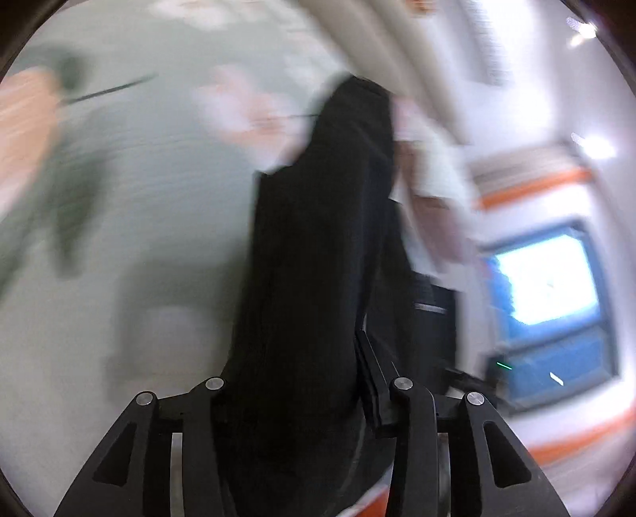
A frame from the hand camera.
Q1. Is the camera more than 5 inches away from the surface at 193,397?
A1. No.

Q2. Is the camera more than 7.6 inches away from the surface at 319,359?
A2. No.

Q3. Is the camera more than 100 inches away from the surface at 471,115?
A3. No.

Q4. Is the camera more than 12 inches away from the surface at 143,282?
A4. No.

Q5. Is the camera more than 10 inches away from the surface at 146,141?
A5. No.

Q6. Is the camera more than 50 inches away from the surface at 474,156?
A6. Yes.

